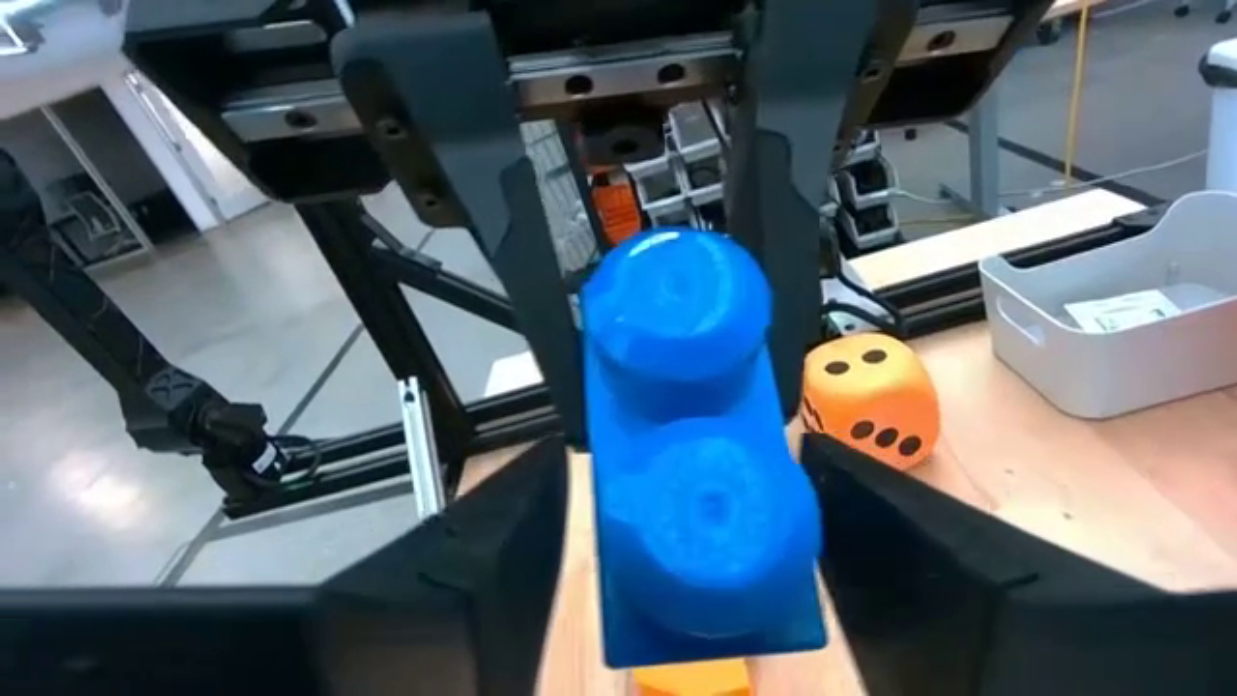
Operator: How much distance separates the camera from the brick? [mm] A rough figure will do.
Robot: 77 millimetres
Operator: How long is the brick, measured along its longest visible side? [mm] A rough figure will do.
Robot: 59 millimetres
Operator: Set the gripper width for the brick: how wide is it? [mm] A rough figure will do.
Robot: 27 millimetres
